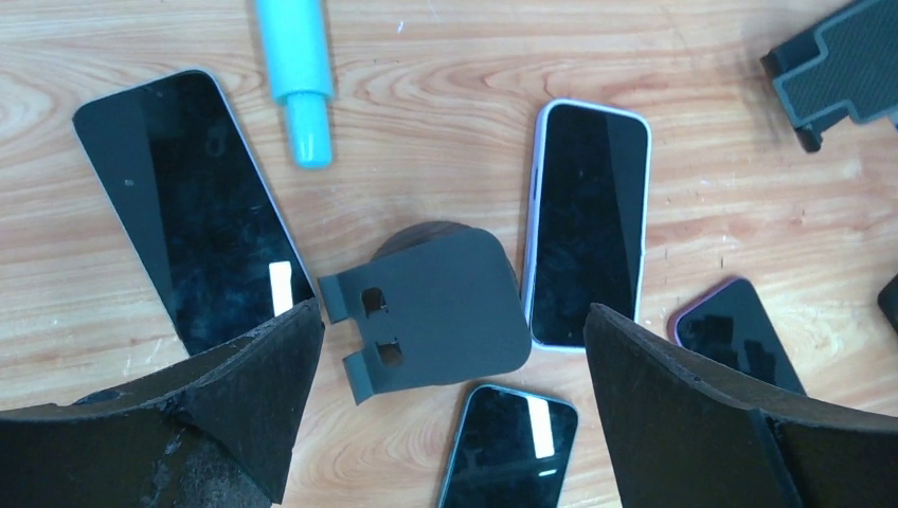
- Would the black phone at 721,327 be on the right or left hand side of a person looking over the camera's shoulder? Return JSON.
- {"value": "right"}
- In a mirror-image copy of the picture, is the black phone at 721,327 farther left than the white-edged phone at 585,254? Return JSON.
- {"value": "yes"}
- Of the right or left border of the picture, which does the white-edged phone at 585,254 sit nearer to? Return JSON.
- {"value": "right"}
